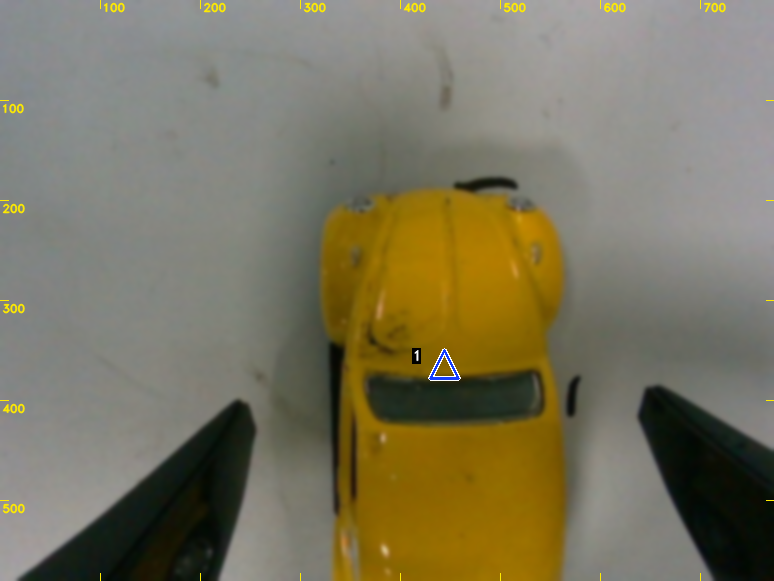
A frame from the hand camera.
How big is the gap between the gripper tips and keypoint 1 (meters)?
0.020 metres.
